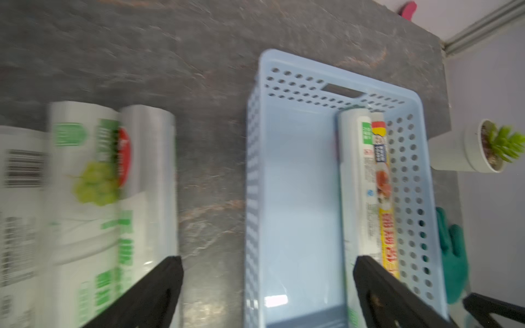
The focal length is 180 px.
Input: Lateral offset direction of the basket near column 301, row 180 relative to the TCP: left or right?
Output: right
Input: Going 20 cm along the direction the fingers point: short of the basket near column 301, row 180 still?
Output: no
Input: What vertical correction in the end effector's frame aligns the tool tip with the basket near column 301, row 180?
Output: 5.9 cm down
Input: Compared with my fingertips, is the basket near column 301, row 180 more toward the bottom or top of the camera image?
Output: top
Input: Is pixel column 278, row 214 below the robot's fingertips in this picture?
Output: no
